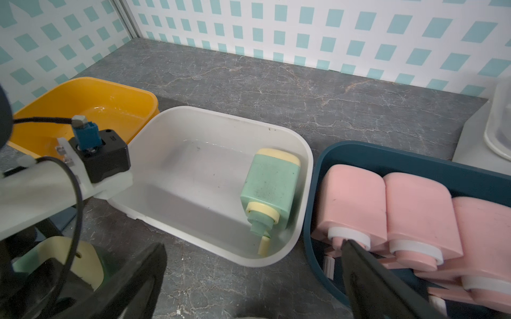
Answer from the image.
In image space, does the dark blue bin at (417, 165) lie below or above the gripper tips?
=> In the 2D image, the dark blue bin at (417, 165) is above the gripper tips.
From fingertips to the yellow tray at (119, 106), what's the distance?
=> The gap between the jaw tips and the yellow tray is about 16.5 inches.
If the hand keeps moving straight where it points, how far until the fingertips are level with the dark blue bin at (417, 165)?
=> The axial distance from the jaws to the dark blue bin is 4.8 inches.
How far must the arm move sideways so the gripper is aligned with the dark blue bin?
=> The off-center distance of the dark blue bin from the gripper centerline is 7.7 inches right.
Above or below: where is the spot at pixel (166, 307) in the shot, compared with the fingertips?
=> In the shot, the spot at pixel (166, 307) is below the fingertips.
